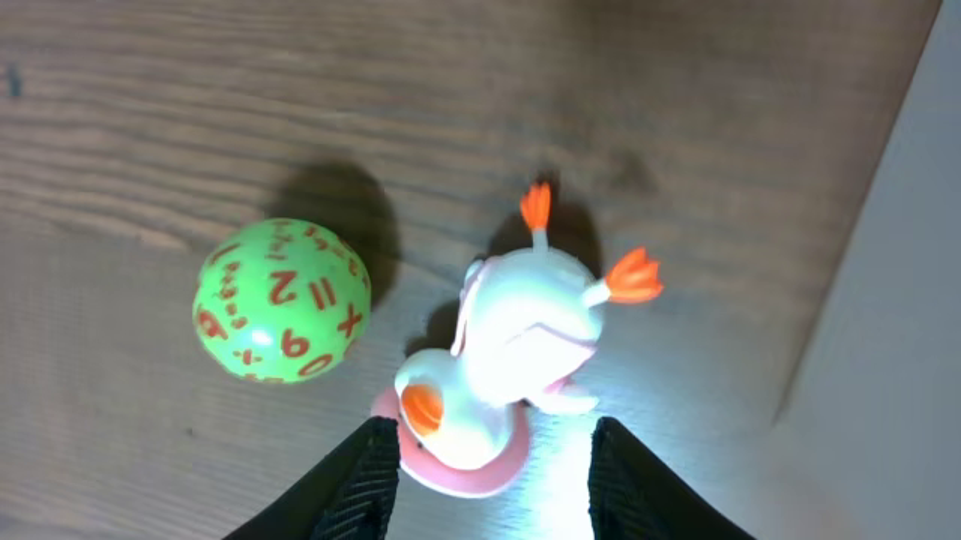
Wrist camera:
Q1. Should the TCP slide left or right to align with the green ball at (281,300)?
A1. Left!

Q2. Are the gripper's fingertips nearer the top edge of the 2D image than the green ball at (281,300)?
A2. No.

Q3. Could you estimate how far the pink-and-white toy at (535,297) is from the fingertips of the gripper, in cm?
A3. The gap is 8.2 cm.

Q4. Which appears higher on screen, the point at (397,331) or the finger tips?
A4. In the picture, the point at (397,331) appears higher than the finger tips.

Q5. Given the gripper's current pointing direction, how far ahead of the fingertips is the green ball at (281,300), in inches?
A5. Approx. 3.0 in.

